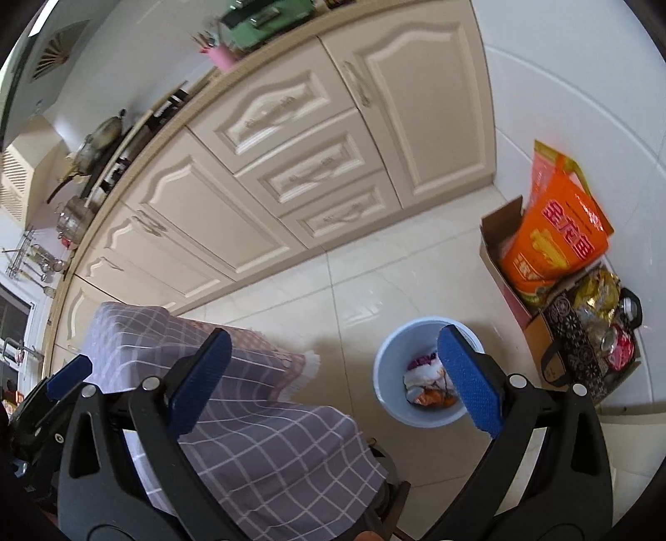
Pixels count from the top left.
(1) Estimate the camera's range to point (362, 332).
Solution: ~0.862 metres
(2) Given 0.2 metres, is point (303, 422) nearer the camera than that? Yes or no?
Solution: no
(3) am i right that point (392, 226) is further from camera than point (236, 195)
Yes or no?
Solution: yes
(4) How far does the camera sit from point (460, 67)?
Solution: ~0.489 metres
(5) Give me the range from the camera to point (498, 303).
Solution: ~0.694 metres
